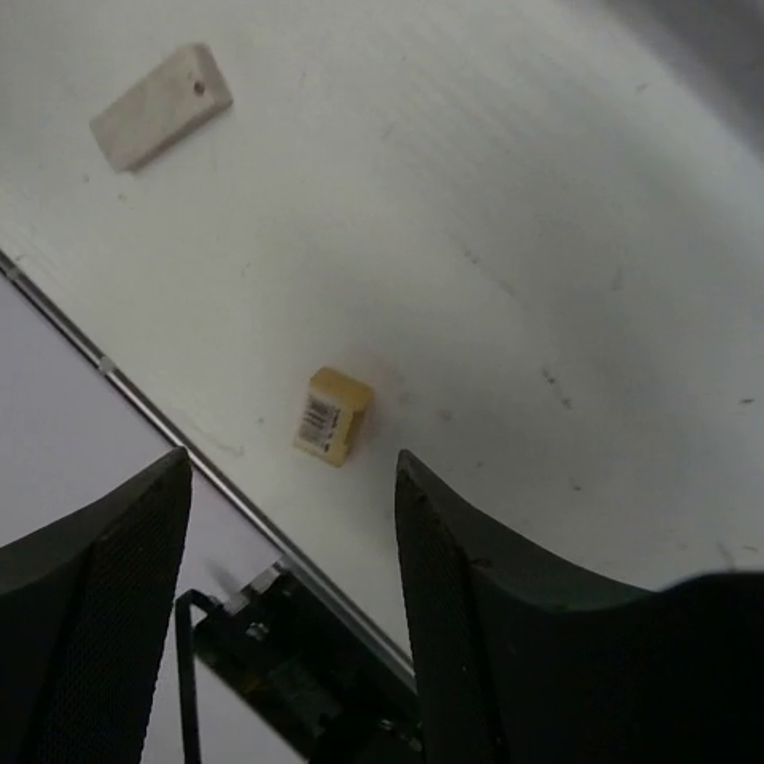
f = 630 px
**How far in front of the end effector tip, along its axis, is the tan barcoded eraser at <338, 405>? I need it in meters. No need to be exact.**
0.06 m

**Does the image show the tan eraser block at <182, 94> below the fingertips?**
no

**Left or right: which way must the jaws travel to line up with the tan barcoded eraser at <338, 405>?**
right

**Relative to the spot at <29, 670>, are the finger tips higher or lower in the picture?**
higher

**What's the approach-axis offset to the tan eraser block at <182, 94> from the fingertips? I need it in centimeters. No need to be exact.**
13 cm

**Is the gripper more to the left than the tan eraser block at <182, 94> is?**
no

